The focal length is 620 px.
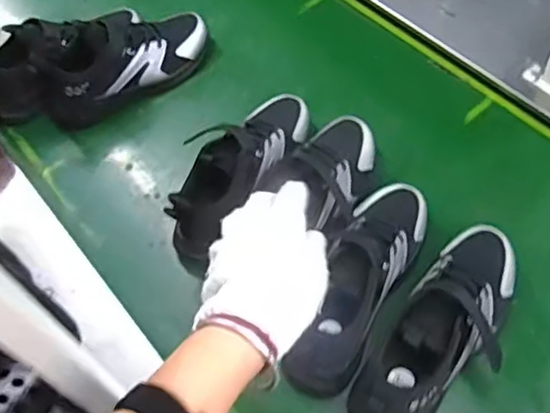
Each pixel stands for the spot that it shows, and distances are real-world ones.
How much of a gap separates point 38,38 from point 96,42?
10.4 centimetres

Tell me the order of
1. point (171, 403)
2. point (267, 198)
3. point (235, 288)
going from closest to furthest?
1. point (171, 403)
2. point (235, 288)
3. point (267, 198)

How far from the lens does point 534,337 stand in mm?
684

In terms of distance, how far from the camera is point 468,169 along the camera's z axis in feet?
2.718

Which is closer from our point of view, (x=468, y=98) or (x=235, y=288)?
(x=235, y=288)

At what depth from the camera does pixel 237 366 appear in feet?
1.248

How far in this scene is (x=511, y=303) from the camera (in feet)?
2.277

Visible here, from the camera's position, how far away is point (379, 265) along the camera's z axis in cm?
64.6

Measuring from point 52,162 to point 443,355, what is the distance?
597mm

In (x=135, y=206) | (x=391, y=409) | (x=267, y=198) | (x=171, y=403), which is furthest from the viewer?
(x=135, y=206)

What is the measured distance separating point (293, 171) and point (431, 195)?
0.212 metres

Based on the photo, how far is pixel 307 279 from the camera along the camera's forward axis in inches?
17.82

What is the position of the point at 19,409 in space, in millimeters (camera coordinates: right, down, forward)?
(-180, 143, 463)

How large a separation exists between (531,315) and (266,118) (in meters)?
0.400

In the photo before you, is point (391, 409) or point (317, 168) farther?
point (317, 168)

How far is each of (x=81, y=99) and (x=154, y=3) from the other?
27.4 cm

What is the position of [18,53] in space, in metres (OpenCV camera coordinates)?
(-0.364, -0.218, 0.881)

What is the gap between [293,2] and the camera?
997 mm

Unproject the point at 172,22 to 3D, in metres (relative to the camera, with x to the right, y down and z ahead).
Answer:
(-0.155, -0.279, 0.925)

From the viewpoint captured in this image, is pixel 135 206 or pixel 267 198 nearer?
pixel 267 198

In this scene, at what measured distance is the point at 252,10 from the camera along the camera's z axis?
3.291 feet

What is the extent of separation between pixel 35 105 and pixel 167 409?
0.682 metres

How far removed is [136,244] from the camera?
0.801 meters
